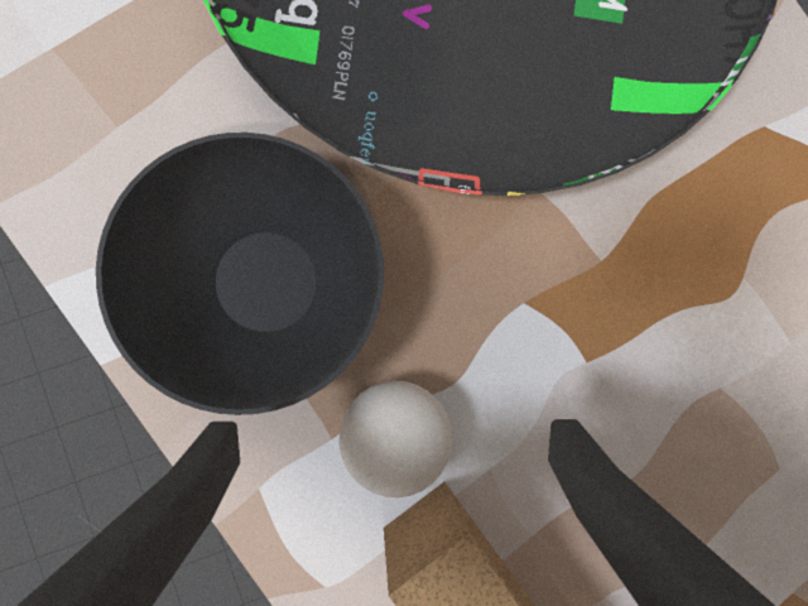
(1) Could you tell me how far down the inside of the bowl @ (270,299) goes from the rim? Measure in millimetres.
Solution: 40 mm
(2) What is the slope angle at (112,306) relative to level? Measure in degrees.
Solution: 85°
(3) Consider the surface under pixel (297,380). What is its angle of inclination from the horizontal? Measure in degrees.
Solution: 66°
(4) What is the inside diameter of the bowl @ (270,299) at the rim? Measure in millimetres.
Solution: 85 mm
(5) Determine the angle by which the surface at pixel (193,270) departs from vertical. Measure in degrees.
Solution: 47°
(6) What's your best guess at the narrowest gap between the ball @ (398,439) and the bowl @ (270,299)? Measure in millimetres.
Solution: 14 mm
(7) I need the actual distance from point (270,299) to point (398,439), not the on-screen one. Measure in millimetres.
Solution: 75 mm
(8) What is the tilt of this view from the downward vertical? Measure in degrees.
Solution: 4°
